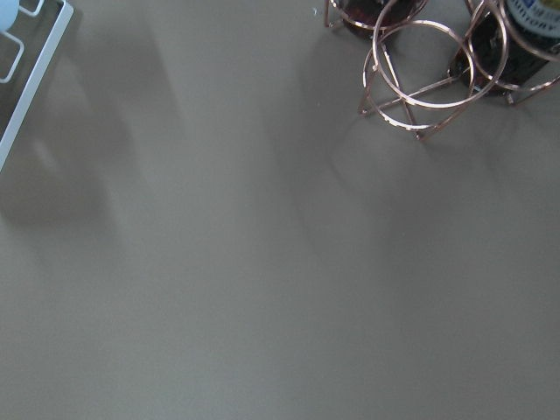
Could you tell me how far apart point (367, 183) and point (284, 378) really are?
7.7 inches
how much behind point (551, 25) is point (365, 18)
4.1 inches
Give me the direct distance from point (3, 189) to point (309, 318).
13.0 inches
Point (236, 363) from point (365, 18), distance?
13.3 inches
